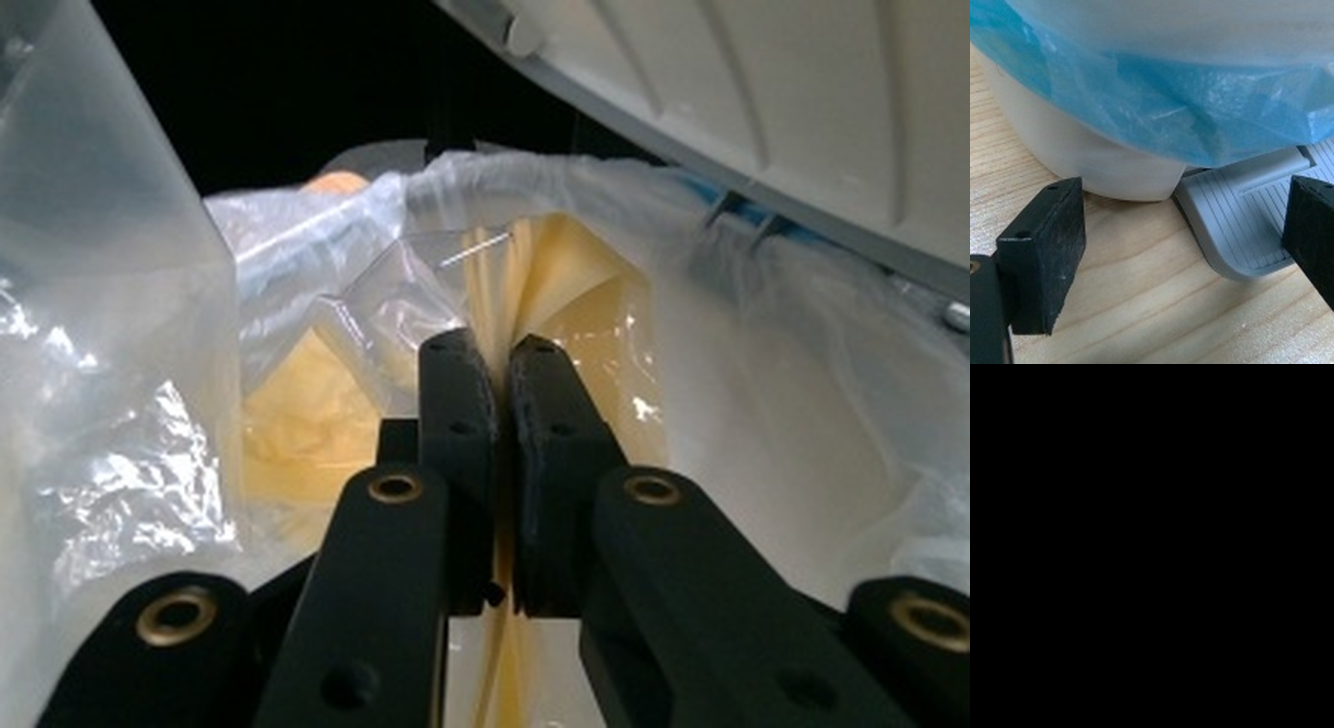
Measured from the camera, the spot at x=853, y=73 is 108 mm away.
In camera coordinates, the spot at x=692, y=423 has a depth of 204 mm.
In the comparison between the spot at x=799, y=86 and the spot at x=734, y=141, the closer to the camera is the spot at x=799, y=86.
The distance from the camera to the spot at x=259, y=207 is 203 mm.
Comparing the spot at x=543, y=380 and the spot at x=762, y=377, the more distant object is the spot at x=762, y=377.
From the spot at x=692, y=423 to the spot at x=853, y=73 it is 115 mm.
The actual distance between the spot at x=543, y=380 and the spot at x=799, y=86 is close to 76 mm.
